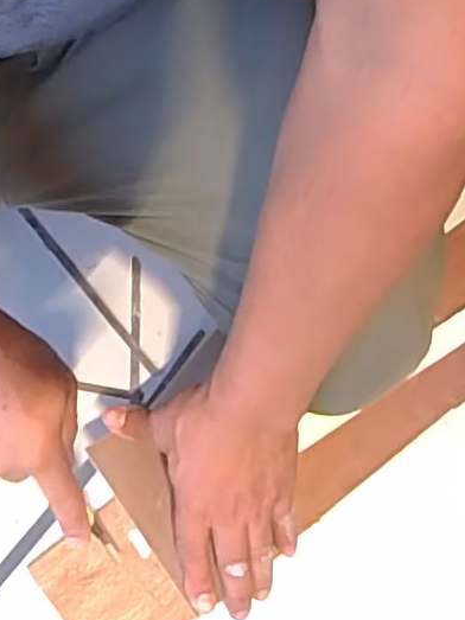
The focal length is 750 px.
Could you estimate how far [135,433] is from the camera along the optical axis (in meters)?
0.549

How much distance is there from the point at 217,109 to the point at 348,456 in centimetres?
29.4

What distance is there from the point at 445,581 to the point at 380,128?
66.0 centimetres

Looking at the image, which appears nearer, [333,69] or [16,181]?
[333,69]

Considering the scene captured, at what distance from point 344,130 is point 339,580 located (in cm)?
68.0

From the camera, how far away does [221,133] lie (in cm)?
48.2

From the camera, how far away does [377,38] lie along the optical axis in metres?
0.285

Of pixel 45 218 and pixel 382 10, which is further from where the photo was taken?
pixel 45 218

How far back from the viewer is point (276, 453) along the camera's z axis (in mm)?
495

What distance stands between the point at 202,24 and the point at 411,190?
22.4cm

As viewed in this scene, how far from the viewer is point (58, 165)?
1.623ft

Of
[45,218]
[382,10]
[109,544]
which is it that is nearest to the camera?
[382,10]

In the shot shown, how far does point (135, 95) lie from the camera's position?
1.592 ft

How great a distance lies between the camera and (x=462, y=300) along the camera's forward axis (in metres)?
0.663

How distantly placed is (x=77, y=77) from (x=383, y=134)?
25.7 cm

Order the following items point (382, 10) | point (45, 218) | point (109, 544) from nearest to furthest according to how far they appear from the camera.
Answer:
point (382, 10)
point (109, 544)
point (45, 218)

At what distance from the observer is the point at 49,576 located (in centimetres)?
54.2

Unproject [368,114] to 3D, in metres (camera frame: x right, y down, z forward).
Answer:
(0.048, -0.072, 0.296)

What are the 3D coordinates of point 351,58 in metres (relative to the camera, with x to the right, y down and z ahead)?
(0.042, -0.093, 0.295)

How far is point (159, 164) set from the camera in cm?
49.4

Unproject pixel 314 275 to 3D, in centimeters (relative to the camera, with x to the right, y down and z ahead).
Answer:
(3.6, -1.5, 35.9)

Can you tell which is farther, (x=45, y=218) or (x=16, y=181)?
(x=45, y=218)

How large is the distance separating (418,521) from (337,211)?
631 mm
